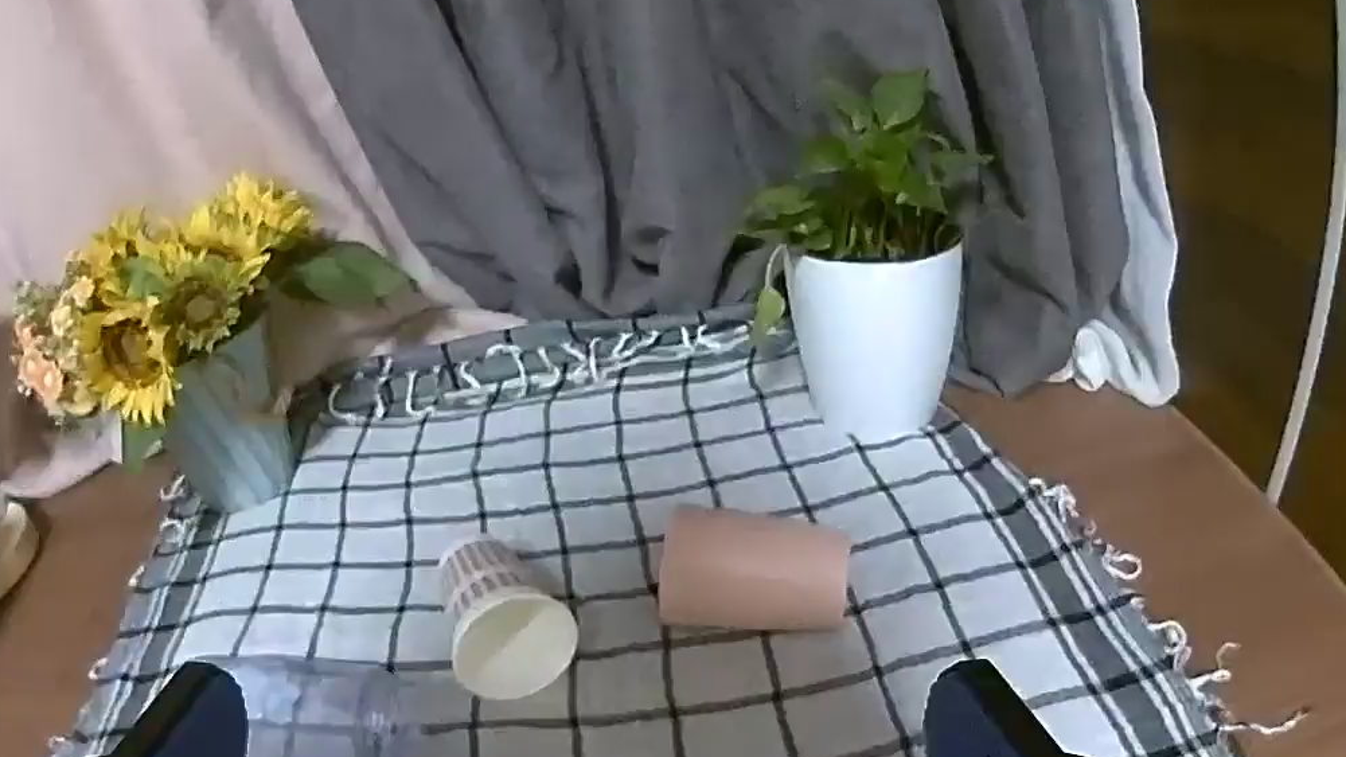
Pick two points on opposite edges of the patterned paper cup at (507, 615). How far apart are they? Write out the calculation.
Actual size ≈ 6.4 cm
Endpoints: (453, 623), (566, 607)
Size in pixels = sqrt((566 - 453)^2 + (623 - 607)^2) = 114 px
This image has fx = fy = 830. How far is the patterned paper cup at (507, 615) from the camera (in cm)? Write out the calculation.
Depth = focal length * actual size / size in pixels = 830 * 6.4 / 114 = 46.6 cm
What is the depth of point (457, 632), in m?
0.451
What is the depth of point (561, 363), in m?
0.787
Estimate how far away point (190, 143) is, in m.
0.674
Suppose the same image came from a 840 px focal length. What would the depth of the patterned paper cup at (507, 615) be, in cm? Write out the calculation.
Depth = focal length * actual size / size in pixels = 840 * 6.4 / 114 = 47.2 cm
